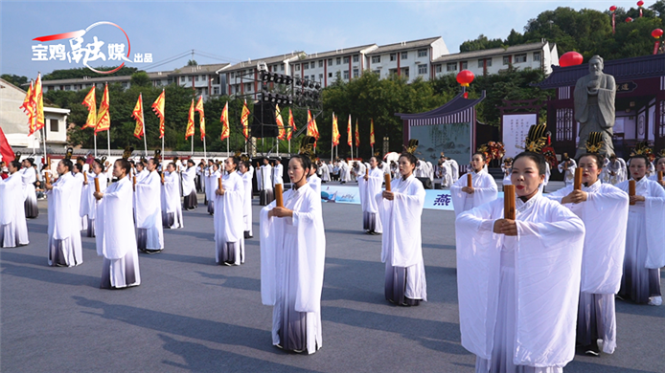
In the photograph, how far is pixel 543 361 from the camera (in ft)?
8.09

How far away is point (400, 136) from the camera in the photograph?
35812mm

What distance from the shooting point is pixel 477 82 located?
40.7 meters

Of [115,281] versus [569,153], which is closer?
[115,281]

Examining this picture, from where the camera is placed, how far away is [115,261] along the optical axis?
19.4 ft

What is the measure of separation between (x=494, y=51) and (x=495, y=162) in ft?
72.8

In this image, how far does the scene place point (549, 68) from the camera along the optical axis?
41.8 m

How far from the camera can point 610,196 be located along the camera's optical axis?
3932mm

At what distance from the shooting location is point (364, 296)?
5477 mm

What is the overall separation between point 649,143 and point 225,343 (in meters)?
23.2

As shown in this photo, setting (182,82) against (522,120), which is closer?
(522,120)

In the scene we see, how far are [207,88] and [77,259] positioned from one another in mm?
60845

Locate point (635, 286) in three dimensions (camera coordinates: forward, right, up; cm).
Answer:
(500, 337, -111)

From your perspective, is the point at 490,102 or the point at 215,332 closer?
the point at 215,332

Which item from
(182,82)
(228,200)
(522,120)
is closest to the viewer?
(228,200)

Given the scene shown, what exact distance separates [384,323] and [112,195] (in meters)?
3.90

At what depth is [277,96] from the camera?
20.2 metres

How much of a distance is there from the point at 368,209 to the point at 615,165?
7.29m

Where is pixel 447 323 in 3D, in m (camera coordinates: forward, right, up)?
(4.53, 1.15, -1.39)

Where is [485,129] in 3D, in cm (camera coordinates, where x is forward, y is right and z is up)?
(2795, 950, 354)

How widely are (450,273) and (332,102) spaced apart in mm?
33024

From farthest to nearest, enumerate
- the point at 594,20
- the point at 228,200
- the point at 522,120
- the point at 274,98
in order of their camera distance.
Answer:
1. the point at 594,20
2. the point at 522,120
3. the point at 274,98
4. the point at 228,200

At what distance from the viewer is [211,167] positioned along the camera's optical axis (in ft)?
58.4
